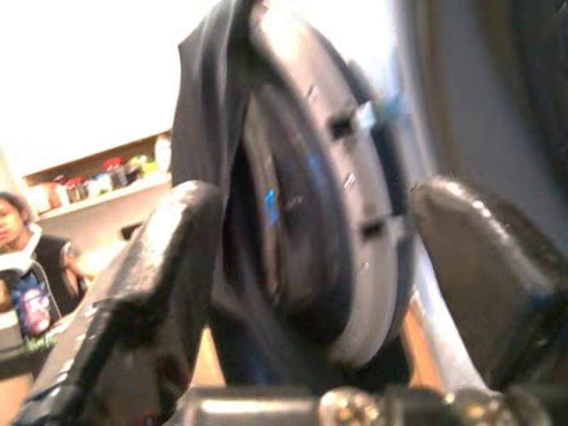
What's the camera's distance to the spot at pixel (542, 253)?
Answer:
6.2 centimetres.
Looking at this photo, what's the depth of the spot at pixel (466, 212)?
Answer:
7.5 centimetres.
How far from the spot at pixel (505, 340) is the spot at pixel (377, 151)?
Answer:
22.4 centimetres.
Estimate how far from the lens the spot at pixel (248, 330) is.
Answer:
36.5 centimetres.
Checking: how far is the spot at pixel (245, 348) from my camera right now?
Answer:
37.1 centimetres.
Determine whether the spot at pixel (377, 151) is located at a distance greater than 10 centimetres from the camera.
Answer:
Yes.
